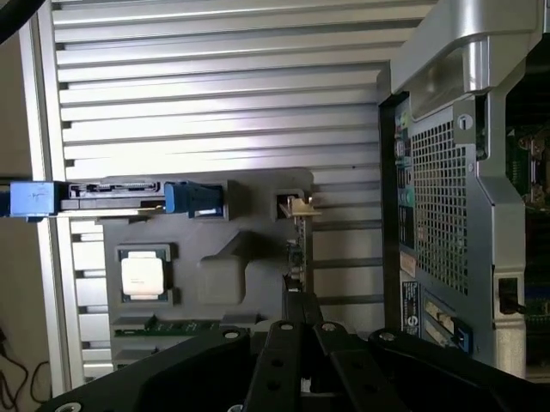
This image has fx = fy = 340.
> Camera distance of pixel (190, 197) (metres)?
approximately 0.208 metres
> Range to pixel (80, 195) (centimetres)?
approximately 20.0 centimetres
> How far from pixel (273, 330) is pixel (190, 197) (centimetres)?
approximately 12.2 centimetres
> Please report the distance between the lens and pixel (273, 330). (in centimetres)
approximately 10.7 centimetres
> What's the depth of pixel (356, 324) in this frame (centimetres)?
approximately 35.5 centimetres
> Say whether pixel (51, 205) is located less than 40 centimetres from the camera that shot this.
yes
